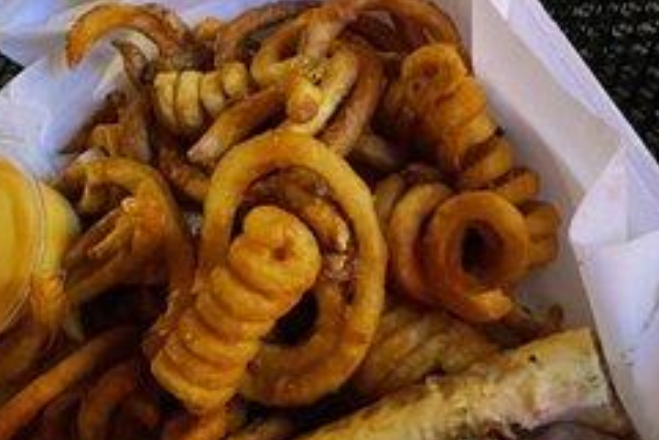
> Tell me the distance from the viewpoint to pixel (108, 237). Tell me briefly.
58.8cm from the camera.
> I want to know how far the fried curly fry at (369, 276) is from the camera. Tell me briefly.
Somewhere near 55.1cm.
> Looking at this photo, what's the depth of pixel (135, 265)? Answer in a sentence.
It's 59.1cm away.
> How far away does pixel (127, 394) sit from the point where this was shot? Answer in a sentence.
I'd estimate 58.0cm.
